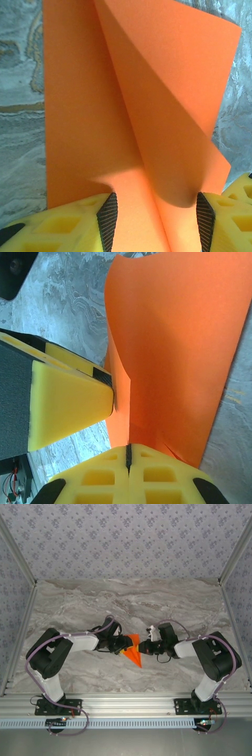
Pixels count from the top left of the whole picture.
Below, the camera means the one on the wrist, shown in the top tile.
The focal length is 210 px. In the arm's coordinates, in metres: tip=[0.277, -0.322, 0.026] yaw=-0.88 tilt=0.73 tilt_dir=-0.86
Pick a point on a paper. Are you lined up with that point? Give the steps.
Paper: pixel (156, 105)
Going straight down, the gripper lands at: (140, 190)
Error right in the picture ≈ 0.009 m
Error up in the picture ≈ 0.042 m
Picture right, in the arm's axes = (cos(yaw), sin(yaw)) = (cos(-0.88), sin(-0.88)) = (0.637, -0.771)
Picture up, in the arm's axes = (-sin(yaw), cos(yaw)) = (0.771, 0.637)
Move = error right × picture right + error up × picture up = 0.009 × (0.637, -0.771) + 0.042 × (0.771, 0.637) = (0.038, 0.020) m
Goal = tip + move = (0.277, -0.322) + (0.038, 0.020) = (0.315, -0.302) m
Length of the move = √(0.038² + 0.020²) = 0.043 m
Lined up (within 0.02 m)? 0.043 ≥ 0.02, so no
